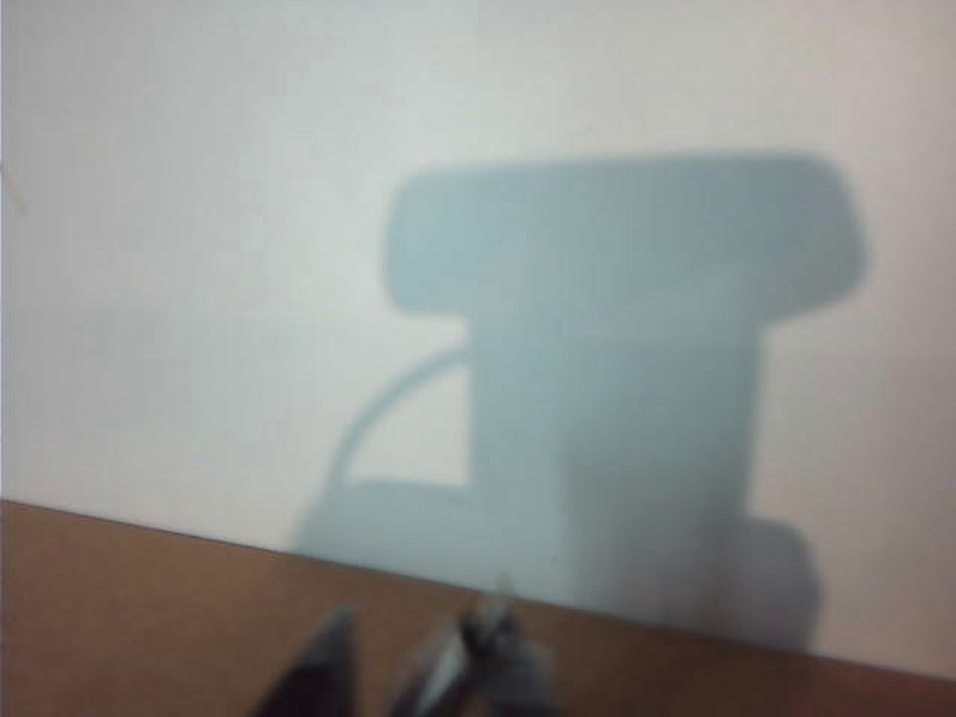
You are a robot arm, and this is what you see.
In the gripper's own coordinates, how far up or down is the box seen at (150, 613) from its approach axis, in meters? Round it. down 0.04
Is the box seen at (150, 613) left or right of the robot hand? left
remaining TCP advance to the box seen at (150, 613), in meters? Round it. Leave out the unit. 0.04
